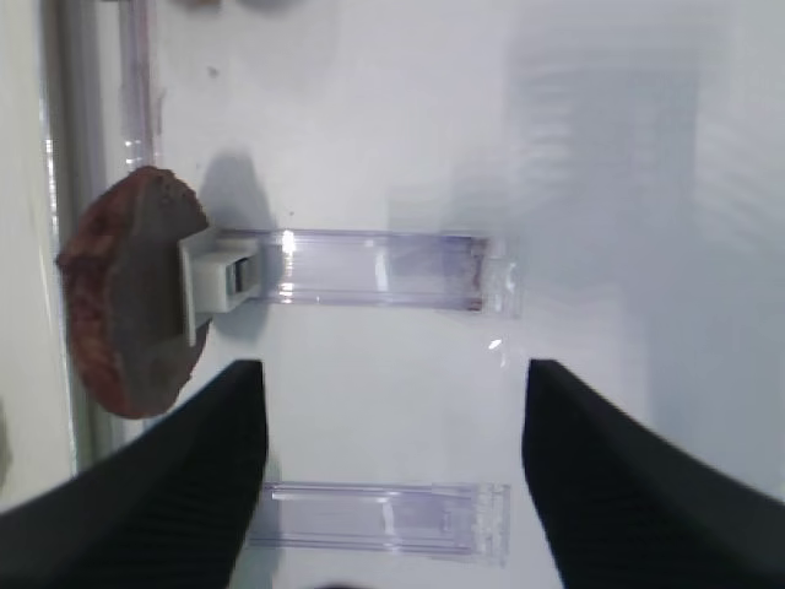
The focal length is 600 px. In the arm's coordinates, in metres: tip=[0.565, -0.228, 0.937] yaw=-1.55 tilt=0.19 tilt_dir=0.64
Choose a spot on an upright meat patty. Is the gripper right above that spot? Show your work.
Upright meat patty: pixel (128, 295)
Where the gripper would land: (429, 256)
Offset right in the picture ≈ -0.093 m
Offset up in the picture ≈ 0.001 m
Picture right, in the arm's axes = (cos(yaw), sin(yaw)) = (cos(-1.55), sin(-1.55)) = (0.021, -1.000)
Picture up, in the arm's axes = (-sin(yaw), cos(yaw)) = (1.000, 0.021)
Move = offset right · picture right + offset up · picture up = -0.093 · (0.021, -1.000) + 0.001 · (1.000, 0.021) = (-0.001, 0.093) m
Goal = tip + move = (0.565, -0.228) + (-0.001, 0.093) = (0.564, -0.135) m
Distance to move = √((-0.001)² + 0.093²) = 0.093 m
Lined up (within 0.02 m)? 0.093 ≥ 0.02, so no
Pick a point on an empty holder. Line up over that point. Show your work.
Empty holder: pixel (380, 520)
Where the gripper would land: (429, 256)
Offset right in the picture ≈ -0.022 m
Offset up in the picture ≈ -0.137 m
Picture right, in the arm's axes = (cos(yaw), sin(yaw)) = (cos(-1.55), sin(-1.55)) = (0.021, -1.000)
Picture up, in the arm's axes = (-sin(yaw), cos(yaw)) = (1.000, 0.021)
Move = offset right · picture right + offset up · picture up = -0.022 · (0.021, -1.000) + (-0.137) · (1.000, 0.021) = (-0.137, 0.019) m
Goal = tip + move = (0.565, -0.228) + (-0.137, 0.019) = (0.428, -0.209) m
Distance to move = √((-0.137)² + 0.019²) = 0.138 m
Lined up to begin with (within 0.02 m)? 0.138 ≥ 0.02, so no
